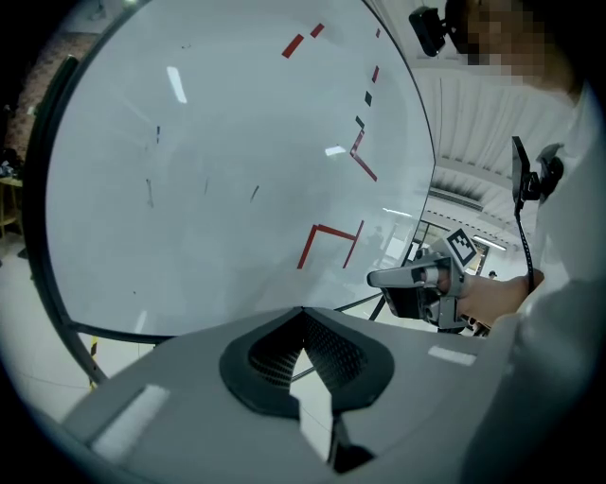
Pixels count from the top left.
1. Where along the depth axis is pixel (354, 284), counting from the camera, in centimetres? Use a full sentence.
The camera sees pixel (354, 284) at a depth of 41.2 cm.
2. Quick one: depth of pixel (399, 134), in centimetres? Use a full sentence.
In camera coordinates, pixel (399, 134) has a depth of 30.1 cm.
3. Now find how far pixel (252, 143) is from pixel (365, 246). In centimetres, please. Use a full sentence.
The segment joining pixel (365, 246) and pixel (252, 143) has a length of 35.1 cm.
